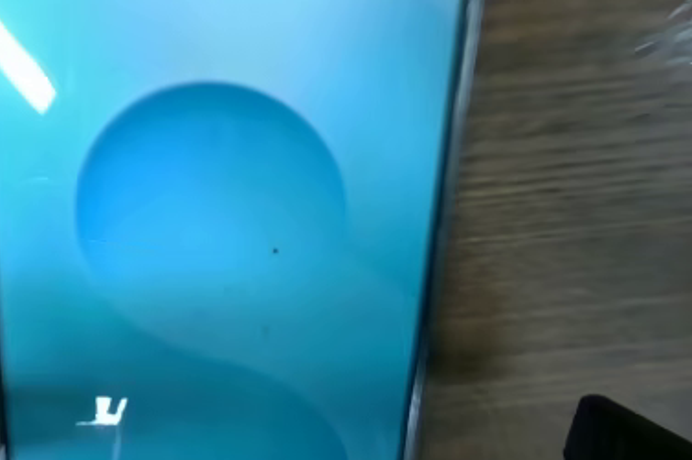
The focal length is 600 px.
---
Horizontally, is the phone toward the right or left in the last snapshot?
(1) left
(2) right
(1) left
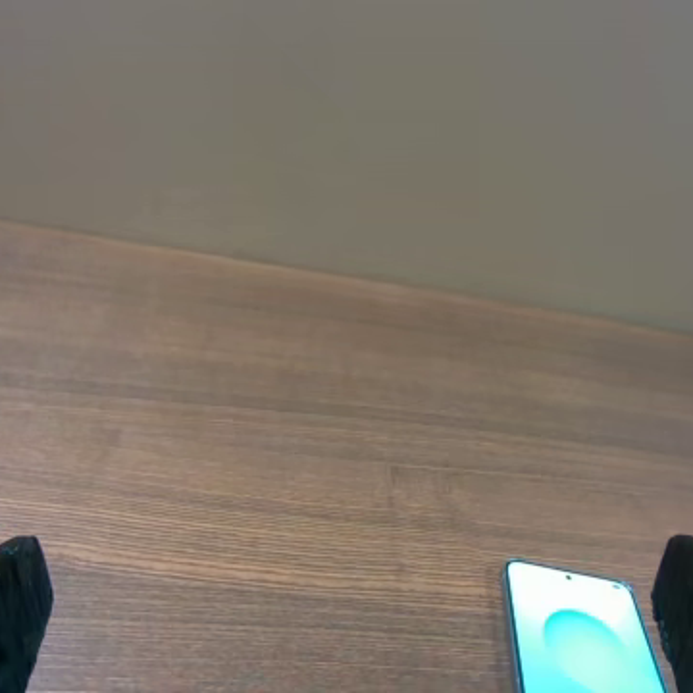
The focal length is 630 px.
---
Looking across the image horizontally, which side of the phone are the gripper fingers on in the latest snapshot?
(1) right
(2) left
(2) left
